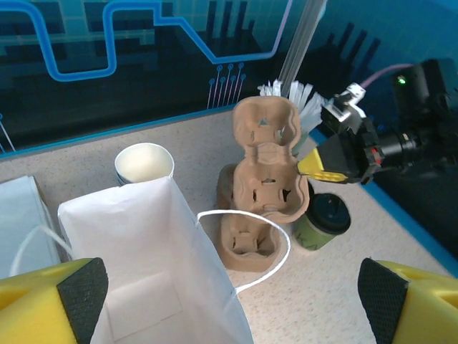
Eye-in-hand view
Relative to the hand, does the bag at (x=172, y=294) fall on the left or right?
Going by the photo, left.
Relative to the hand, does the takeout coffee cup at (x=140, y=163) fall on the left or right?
Going by the photo, left.
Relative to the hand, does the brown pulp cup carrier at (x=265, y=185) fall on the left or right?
Going by the photo, right.
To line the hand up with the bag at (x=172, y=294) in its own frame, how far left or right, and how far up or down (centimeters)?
Go 10.2 cm left and 33.0 cm down.
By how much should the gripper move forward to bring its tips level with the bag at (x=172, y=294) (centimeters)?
25.9 cm along the approach axis.
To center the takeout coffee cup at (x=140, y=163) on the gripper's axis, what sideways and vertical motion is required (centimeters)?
Move 14.9 cm left and 11.8 cm down.
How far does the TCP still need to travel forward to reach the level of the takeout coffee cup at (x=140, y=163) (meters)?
Around 0.334 m to go.
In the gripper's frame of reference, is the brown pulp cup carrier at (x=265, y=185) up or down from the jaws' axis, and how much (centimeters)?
It's 14.4 cm down.
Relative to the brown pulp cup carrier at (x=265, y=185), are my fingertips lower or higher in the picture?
In the picture, the fingertips appear lower than the brown pulp cup carrier at (x=265, y=185).
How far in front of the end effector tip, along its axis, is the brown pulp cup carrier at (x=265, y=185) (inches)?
About 12.2 in along the axis.
